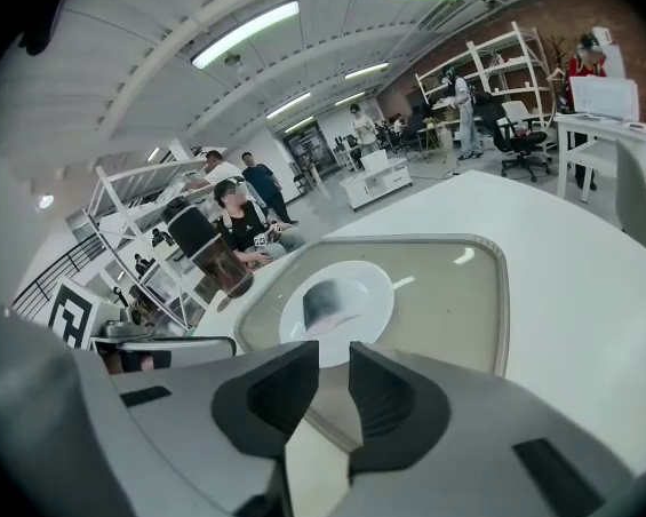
Which is nearer to the camera, would you say: the spot at pixel 428,166 or the spot at pixel 438,284?
[A] the spot at pixel 438,284
[B] the spot at pixel 428,166
-> A
Pick the nearer of the spot at pixel 184,243 and the spot at pixel 200,196.
[A] the spot at pixel 184,243
[B] the spot at pixel 200,196
-> A
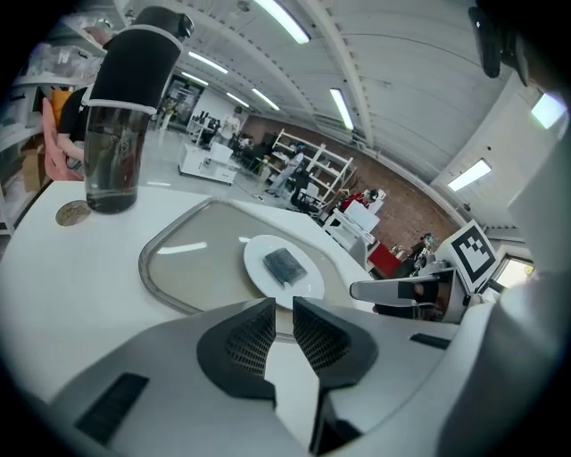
Which is nearer to the camera, would you say: the spot at pixel 357,295 or the spot at pixel 306,344?
[A] the spot at pixel 357,295
[B] the spot at pixel 306,344
-> B
Pick the nearer of the spot at pixel 371,153 and the spot at pixel 229,224.
[A] the spot at pixel 371,153
[B] the spot at pixel 229,224
-> B
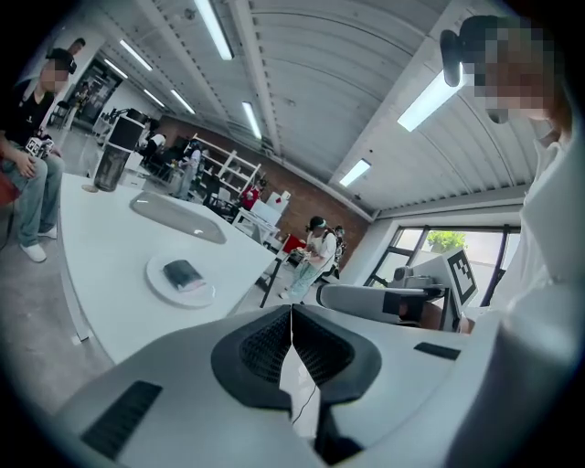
Which is nearer to the camera, would you say: the spot at pixel 361,311 or the spot at pixel 324,315?
[A] the spot at pixel 361,311
[B] the spot at pixel 324,315
-> B
Pick the nearer of the spot at pixel 205,151 and the spot at pixel 356,117.
[A] the spot at pixel 205,151
[B] the spot at pixel 356,117
-> B
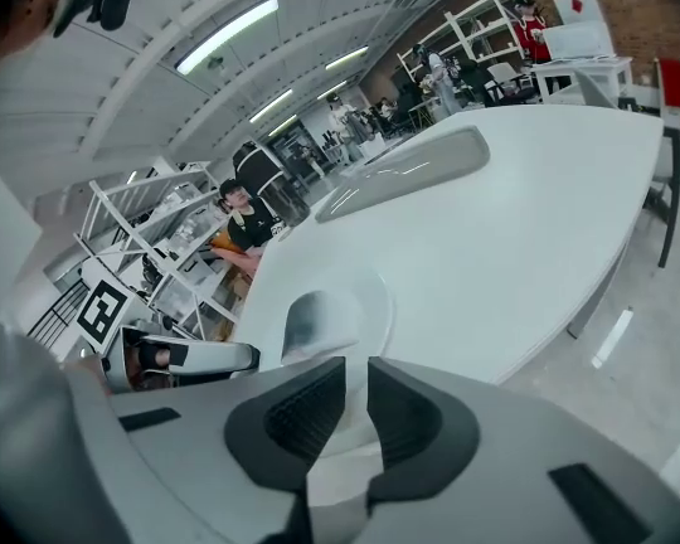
Which is nearer to the camera, would you say: the spot at pixel 179,290 or the spot at pixel 354,190?
[A] the spot at pixel 179,290
[B] the spot at pixel 354,190
-> B
Pick the nearer of the spot at pixel 374,154 and the spot at pixel 393,277.
[A] the spot at pixel 374,154
[B] the spot at pixel 393,277
-> B
